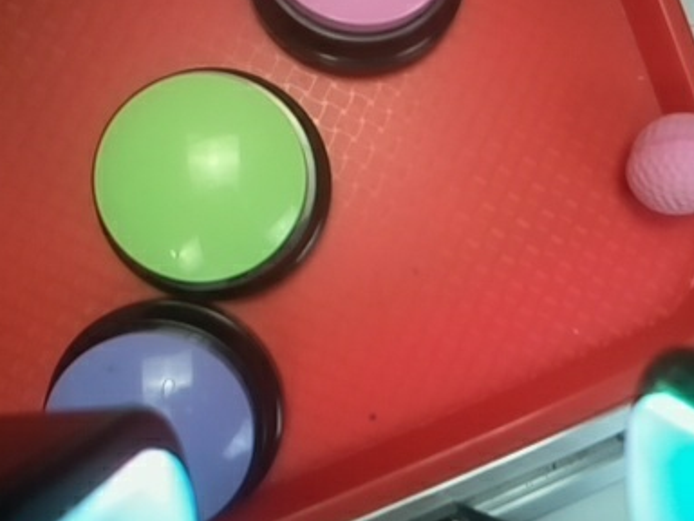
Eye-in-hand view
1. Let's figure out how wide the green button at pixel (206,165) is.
74 mm
